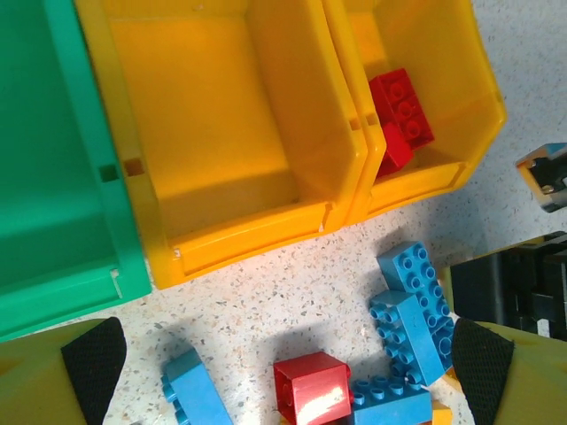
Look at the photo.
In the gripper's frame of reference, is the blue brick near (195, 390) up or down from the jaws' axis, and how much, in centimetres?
Down by 9.5 cm.

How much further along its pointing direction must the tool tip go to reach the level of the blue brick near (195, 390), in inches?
2.0 in.

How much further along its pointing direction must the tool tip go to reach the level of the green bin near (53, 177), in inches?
4.4 in.

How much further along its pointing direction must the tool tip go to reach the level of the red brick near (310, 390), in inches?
2.7 in.

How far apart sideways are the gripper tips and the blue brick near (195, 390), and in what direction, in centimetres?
Left by 4.9 cm.

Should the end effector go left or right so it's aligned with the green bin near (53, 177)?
Left.

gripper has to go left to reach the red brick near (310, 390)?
No.

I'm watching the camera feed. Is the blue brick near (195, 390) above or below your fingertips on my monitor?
Below.

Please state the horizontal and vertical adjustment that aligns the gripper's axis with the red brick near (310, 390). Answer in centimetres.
Right by 1.4 cm; down by 11.8 cm.

